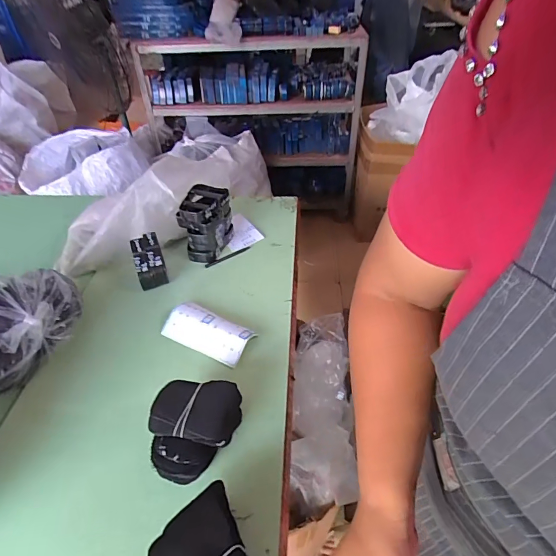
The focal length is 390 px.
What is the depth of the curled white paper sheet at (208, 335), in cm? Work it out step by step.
Edges: (169, 314), (244, 349)
Real size ≈ 18.2 cm
Apparent size = √((244 - 169)² + (349 - 314)²) = 83 px
Depth = focal length · real size / apparent size = 390 · 18.2 / 83 = 85.5 cm
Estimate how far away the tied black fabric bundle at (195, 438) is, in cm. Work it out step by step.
Edges: (187, 380), (187, 484)
Real size ≈ 17.5 cm
Apparent size = 484 - 380 = 104 px
Depth = focal length · real size / apparent size = 390 · 17.5 / 104 = 65.6 cm
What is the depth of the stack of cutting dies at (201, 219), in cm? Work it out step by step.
Edges: (204, 184), (204, 263)
Real size ≈ 21.2 cm
Apparent size = 263 - 184 = 79 px
Depth = focal length · real size / apparent size = 390 · 21.2 / 79 = 104.7 cm
